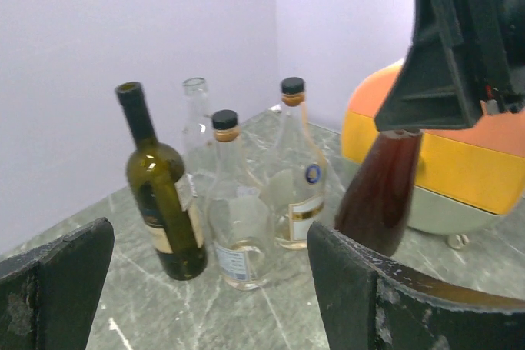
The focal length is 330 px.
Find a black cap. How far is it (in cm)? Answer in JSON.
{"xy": [224, 118], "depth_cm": 34.5}
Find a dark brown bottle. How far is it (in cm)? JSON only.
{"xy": [371, 217], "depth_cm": 34.6}
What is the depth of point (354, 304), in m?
0.098
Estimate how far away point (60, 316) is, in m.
0.099
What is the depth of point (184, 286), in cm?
49.5
